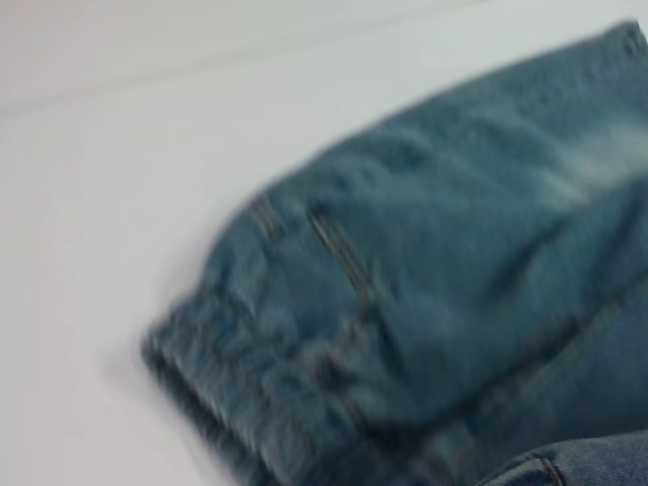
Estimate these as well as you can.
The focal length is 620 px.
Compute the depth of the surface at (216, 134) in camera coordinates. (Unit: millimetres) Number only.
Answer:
409
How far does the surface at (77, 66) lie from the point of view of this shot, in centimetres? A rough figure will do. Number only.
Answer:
44
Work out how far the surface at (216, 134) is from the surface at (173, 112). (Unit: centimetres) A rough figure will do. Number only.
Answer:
4
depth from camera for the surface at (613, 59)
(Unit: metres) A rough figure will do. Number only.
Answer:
0.53
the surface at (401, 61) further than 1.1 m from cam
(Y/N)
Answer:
N
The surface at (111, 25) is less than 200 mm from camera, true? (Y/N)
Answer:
N
